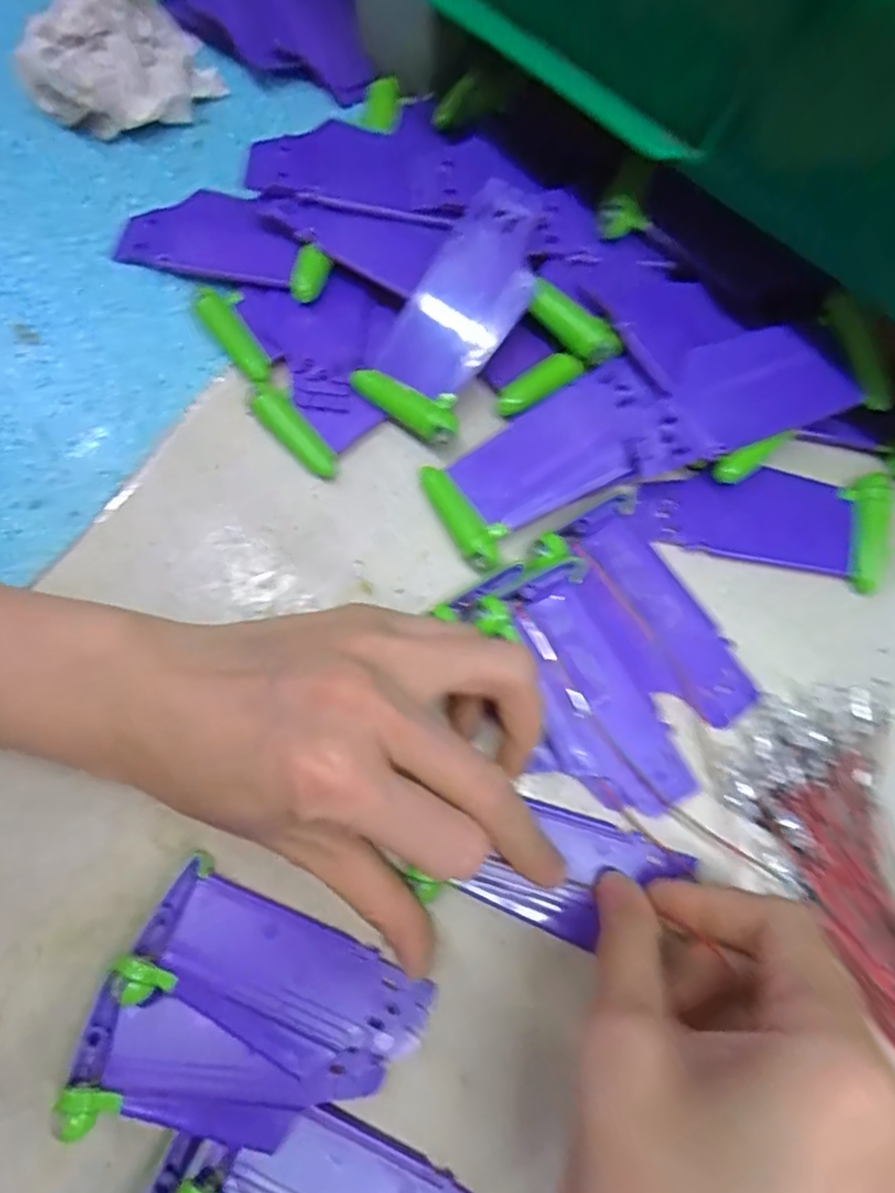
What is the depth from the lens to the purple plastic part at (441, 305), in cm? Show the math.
Opposite edges: (536, 203), (388, 416)
Real span across the line of sight: about 9.3 cm
Span in pixels = sqrt((536 - 388)^2 + (416 - 203)^2) = 259 px
Focal length: about 680 px
Distance = focal length * real span / span in pixels = 680 * 9.3 / 259 = 24.4 cm
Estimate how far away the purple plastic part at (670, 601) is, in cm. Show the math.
Opposite edges: (587, 512), (732, 721)
Real span across the line of sight: about 8.9 cm
Span in pixels = sqrt((732 - 587)^2 + (721 - 512)^2) = 254 px
Distance = focal length * real span / span in pixels = 680 * 8.9 / 254 = 23.8 cm
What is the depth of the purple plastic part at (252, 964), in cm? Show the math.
Opposite edges: (147, 924), (402, 1054)
Real span across the line of sight: about 8.7 cm
Span in pixels = sqrt((402 - 147)^2 + (1054 - 924)^2) = 286 px
Distance = focal length * real span / span in pixels = 680 * 8.7 / 286 = 20.7 cm
